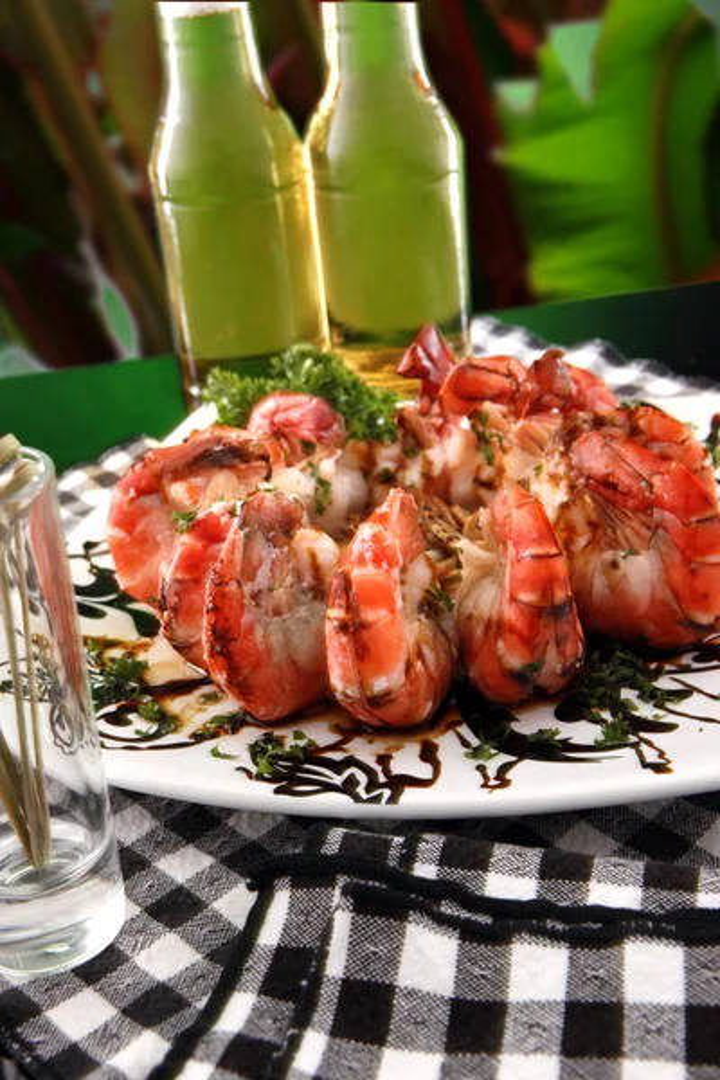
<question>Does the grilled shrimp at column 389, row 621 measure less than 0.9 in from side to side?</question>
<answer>no</answer>
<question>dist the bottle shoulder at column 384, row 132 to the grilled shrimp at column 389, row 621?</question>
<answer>Somewhere around 12.6 in.</answer>
